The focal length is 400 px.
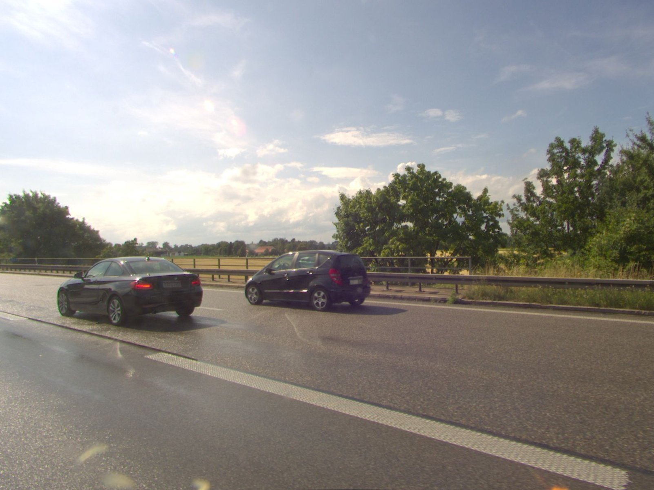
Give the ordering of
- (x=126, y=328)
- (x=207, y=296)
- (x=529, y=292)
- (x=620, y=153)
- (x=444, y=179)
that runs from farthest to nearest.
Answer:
(x=444, y=179) > (x=620, y=153) > (x=529, y=292) > (x=207, y=296) > (x=126, y=328)

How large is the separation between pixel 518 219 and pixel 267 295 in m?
14.1

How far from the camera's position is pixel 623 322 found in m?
8.26

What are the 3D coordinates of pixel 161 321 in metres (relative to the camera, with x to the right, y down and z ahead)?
(-3.65, 1.64, 9.06)

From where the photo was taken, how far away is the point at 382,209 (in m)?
21.9

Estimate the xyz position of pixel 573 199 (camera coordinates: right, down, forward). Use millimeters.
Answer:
(10426, -1853, 16504)

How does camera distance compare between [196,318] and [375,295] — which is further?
[375,295]

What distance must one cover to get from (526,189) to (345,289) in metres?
12.5

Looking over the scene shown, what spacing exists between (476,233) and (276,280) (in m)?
14.9

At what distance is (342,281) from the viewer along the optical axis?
10.0 metres

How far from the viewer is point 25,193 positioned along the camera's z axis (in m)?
50.3

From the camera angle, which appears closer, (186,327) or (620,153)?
(186,327)

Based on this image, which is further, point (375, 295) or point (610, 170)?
point (610, 170)

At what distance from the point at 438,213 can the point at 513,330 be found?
14.8m

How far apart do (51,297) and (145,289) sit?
29.4ft

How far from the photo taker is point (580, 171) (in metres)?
18.3

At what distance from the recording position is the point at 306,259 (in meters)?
10.9

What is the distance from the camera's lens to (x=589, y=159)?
16.8m

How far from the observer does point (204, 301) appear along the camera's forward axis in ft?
30.2

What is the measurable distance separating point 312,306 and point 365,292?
75.1 inches

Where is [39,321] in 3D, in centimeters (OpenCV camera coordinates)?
(-661, 169, 956)

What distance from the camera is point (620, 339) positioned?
21.6ft

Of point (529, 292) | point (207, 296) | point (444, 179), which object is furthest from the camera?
point (444, 179)
